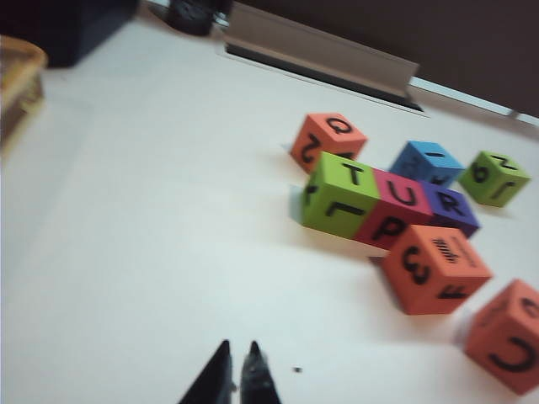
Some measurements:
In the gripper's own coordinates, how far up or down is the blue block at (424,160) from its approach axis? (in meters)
0.082 m down.
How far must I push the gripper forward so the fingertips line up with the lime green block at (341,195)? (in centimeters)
21.4 cm.
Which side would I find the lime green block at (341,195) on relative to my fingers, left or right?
Right.
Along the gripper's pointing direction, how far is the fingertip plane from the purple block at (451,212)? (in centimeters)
23.0 cm.
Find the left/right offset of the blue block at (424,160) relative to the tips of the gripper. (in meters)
0.166 m right.
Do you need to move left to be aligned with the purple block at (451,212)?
No.
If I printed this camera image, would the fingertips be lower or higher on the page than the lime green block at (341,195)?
Lower.
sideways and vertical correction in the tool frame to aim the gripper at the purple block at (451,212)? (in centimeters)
16.2 cm right / 9.3 cm down.
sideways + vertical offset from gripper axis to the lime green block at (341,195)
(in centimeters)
6.1 cm right / 6.8 cm down.
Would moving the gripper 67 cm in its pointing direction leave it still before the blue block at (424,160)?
No.
